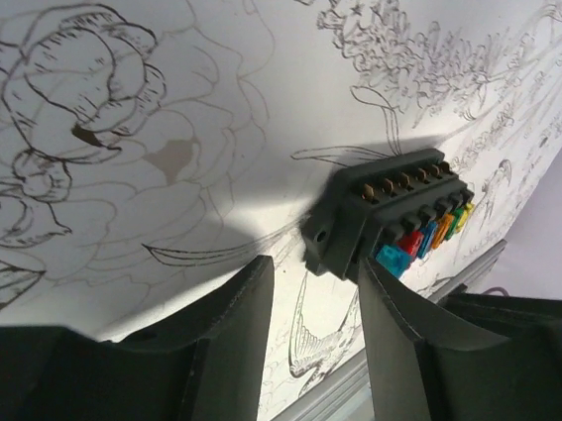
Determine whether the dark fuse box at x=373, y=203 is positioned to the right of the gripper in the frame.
Yep

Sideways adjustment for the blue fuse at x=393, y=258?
3.7 centimeters right

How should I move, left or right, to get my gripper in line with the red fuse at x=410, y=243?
Right

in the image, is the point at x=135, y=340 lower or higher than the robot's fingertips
Lower

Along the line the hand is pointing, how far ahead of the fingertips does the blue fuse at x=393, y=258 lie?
0.8 centimeters

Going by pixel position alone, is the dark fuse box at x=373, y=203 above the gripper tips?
Yep

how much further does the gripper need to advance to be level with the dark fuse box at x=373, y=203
2.5 centimeters

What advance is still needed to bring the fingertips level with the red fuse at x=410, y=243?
1.7 centimeters

